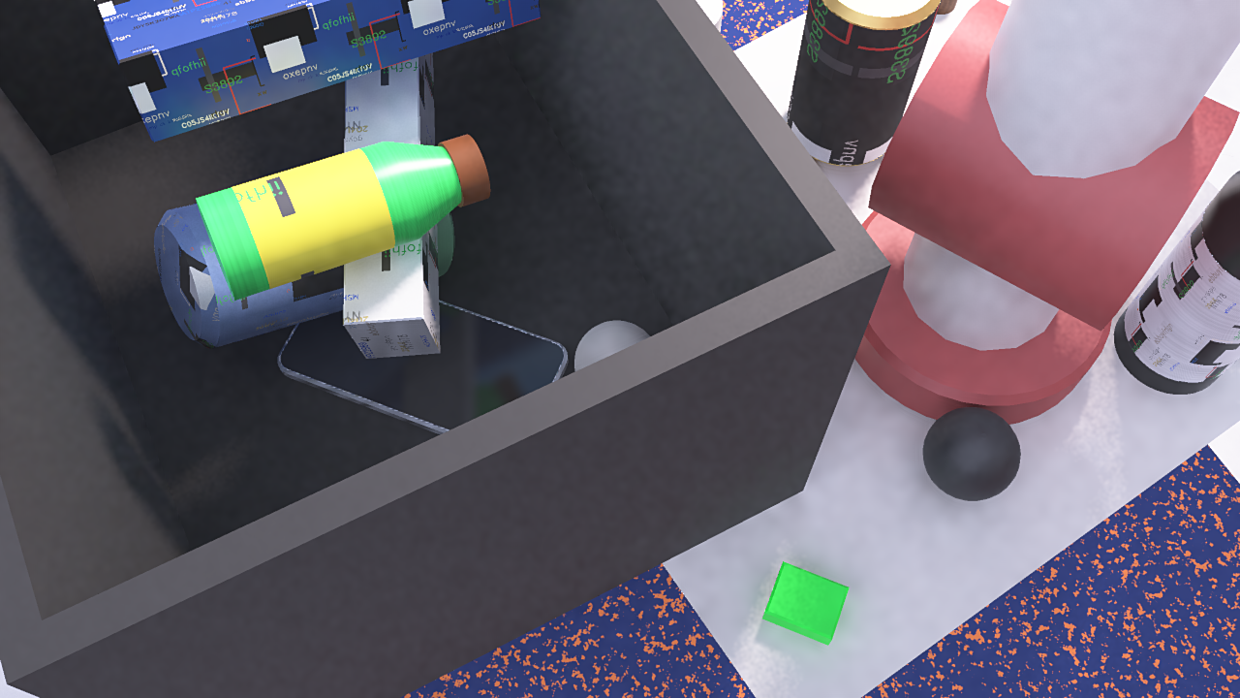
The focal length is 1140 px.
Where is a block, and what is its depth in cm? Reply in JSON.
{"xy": [806, 603], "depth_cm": 54.0}
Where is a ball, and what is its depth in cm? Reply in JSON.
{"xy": [972, 454], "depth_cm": 54.2}
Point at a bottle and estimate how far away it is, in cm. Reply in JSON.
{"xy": [338, 209], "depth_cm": 47.3}
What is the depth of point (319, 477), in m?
0.583
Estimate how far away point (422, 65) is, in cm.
56.7
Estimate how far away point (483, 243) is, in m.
0.647
